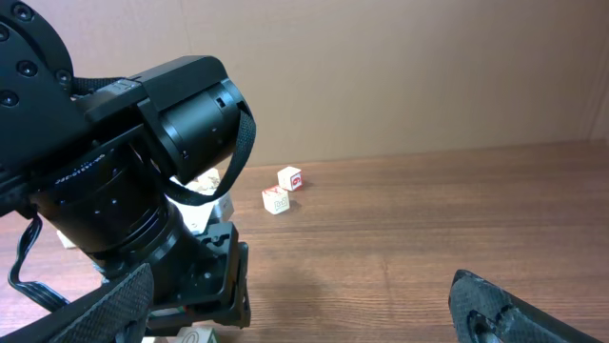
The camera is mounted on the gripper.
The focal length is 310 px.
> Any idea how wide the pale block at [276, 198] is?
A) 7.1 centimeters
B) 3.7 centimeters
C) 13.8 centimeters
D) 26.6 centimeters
B
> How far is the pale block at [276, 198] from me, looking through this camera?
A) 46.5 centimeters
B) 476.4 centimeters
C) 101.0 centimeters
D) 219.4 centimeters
A
